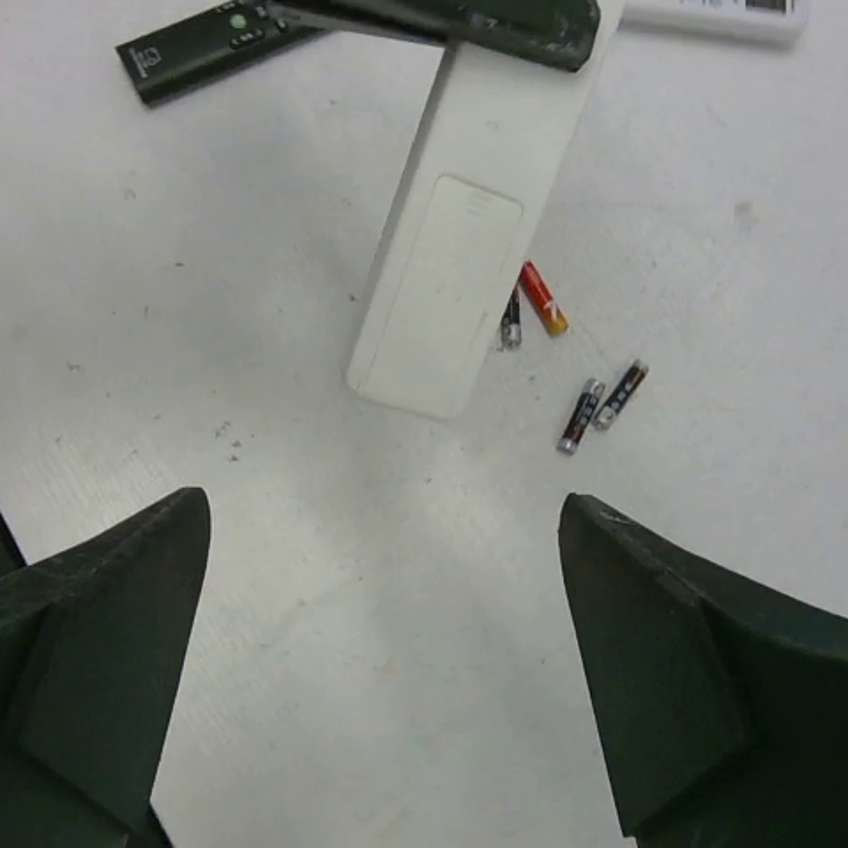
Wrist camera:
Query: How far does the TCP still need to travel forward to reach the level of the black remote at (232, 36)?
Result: about 35.1 centimeters
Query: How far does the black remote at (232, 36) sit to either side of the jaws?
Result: 9.3 centimeters to the left
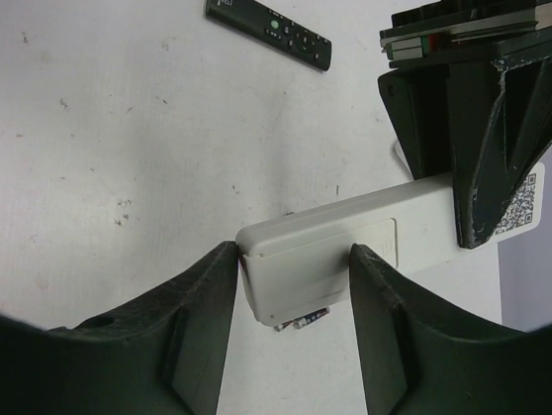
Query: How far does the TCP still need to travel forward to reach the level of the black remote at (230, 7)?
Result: about 31.2 centimeters
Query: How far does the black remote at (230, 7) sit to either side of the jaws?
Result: 6.6 centimeters to the left
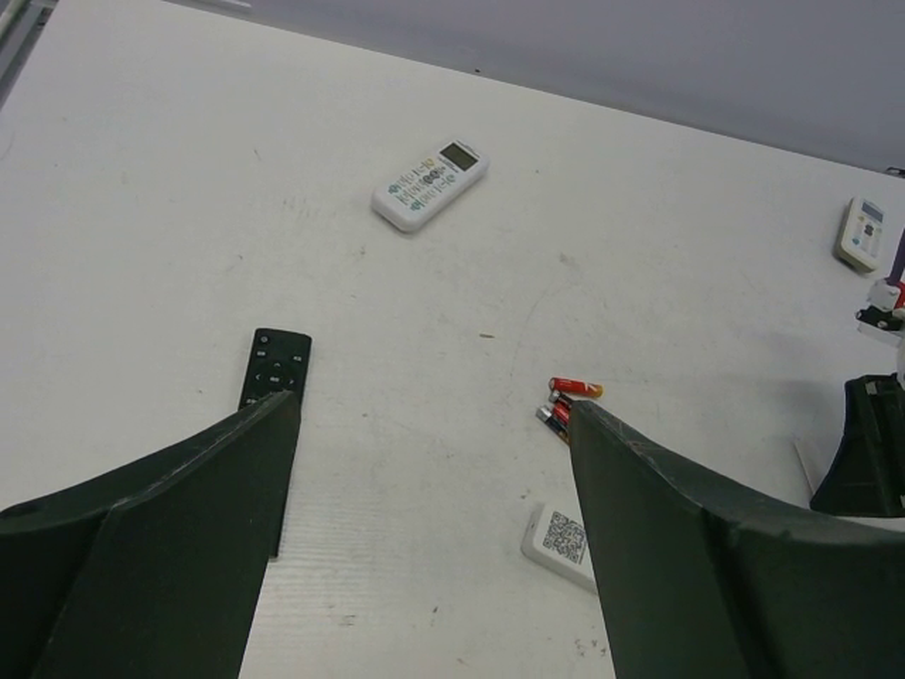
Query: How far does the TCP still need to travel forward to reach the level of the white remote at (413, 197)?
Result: about 32.0 centimeters
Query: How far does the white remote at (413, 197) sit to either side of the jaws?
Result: 3.1 centimeters to the left
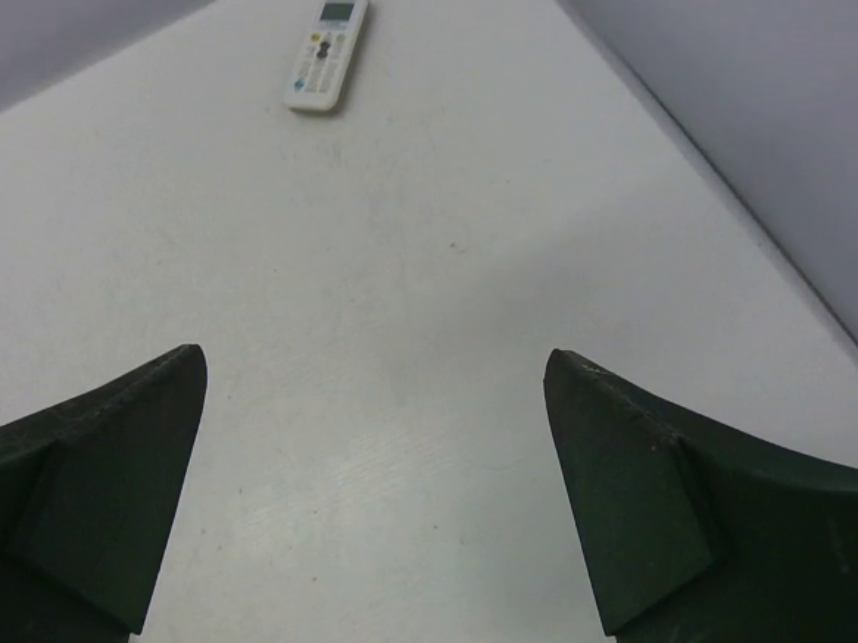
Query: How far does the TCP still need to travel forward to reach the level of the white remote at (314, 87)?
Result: about 37.4 centimeters
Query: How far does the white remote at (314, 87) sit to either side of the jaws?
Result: 5.8 centimeters to the left
